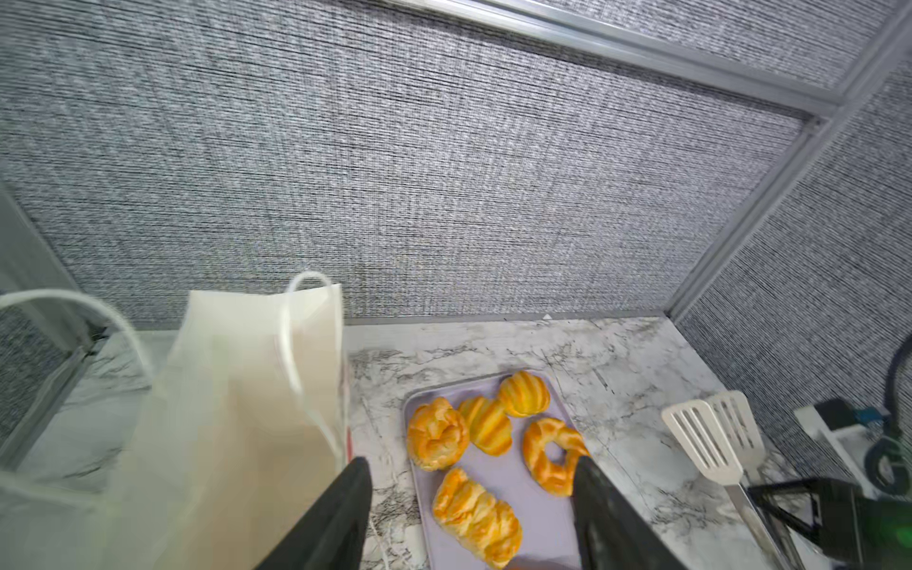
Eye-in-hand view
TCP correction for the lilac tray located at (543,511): right 10.2 cm, down 34.9 cm
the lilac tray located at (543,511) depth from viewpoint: 42.3 cm
